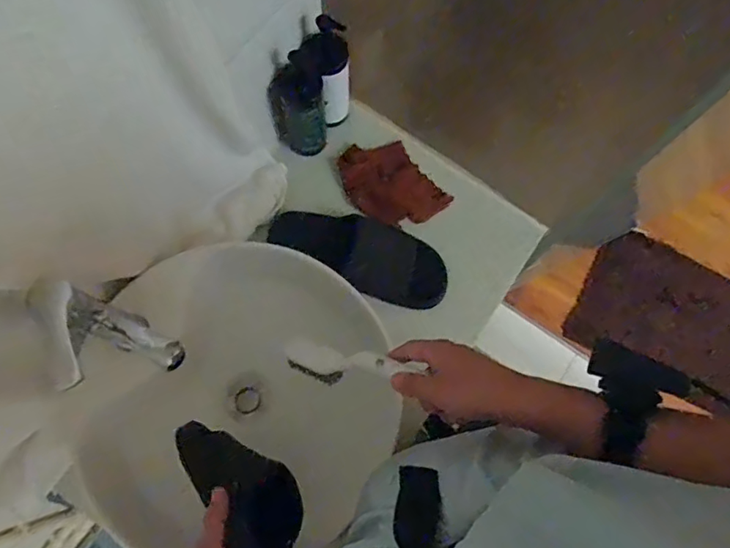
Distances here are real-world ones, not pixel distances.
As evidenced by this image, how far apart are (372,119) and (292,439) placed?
1.777 ft

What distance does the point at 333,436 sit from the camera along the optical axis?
2.424 ft

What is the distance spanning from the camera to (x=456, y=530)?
0.37 meters

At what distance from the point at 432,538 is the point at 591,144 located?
61.9 centimetres

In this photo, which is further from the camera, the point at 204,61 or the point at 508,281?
the point at 508,281

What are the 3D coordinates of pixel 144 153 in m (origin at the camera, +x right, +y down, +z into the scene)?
(-0.301, -0.164, 0.732)

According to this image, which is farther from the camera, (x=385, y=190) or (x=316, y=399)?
(x=385, y=190)

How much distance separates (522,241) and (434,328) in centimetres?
20.5

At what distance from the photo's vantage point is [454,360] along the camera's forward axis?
1.679 ft

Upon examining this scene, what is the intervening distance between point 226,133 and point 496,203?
43.7 cm

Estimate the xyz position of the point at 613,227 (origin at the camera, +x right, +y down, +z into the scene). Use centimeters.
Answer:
(65.9, -12.4, 142.8)

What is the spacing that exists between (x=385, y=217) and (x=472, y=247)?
147 millimetres

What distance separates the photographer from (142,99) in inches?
27.83

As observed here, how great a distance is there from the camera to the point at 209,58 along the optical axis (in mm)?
735

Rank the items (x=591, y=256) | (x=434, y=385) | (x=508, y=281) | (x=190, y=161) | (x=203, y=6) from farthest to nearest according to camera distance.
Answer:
(x=591, y=256)
(x=508, y=281)
(x=190, y=161)
(x=203, y=6)
(x=434, y=385)

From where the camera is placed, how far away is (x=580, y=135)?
784 mm

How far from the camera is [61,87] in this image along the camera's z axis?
0.65 metres

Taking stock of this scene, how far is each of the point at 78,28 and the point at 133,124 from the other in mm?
124

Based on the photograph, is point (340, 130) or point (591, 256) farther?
point (591, 256)

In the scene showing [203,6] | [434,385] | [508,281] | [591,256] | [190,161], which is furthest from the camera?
[591,256]

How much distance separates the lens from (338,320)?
72.2 centimetres

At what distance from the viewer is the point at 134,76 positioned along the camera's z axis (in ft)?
2.27

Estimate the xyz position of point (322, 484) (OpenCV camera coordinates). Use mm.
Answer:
(-59, 288, 734)
